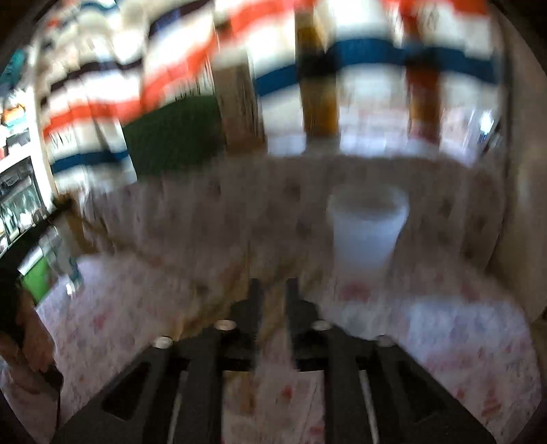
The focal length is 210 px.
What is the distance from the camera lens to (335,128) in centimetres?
29.3

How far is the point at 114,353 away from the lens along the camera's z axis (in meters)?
0.184

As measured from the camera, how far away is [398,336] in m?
0.175

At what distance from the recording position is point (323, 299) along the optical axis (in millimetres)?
245

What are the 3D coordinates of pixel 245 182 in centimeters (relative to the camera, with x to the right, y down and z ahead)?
(-4.6, -7.7, 33.1)

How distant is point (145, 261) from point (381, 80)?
0.515 meters

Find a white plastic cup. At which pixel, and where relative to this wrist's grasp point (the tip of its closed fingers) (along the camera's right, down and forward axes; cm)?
(368,225), offset (9.3, -4.2, 6.6)

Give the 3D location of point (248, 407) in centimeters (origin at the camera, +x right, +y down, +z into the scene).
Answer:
(-2.3, 16.1, 14.0)

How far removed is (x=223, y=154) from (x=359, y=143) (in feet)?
0.766

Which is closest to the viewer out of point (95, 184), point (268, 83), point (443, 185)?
point (443, 185)

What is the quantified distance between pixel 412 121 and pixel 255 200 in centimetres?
30.3

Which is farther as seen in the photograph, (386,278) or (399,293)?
(386,278)

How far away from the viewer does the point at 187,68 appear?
0.311 meters

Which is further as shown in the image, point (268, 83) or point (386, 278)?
point (268, 83)

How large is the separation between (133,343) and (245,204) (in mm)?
282

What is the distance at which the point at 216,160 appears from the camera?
1.098ft

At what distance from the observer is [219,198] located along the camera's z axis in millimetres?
356

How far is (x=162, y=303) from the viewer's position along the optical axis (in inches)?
10.57
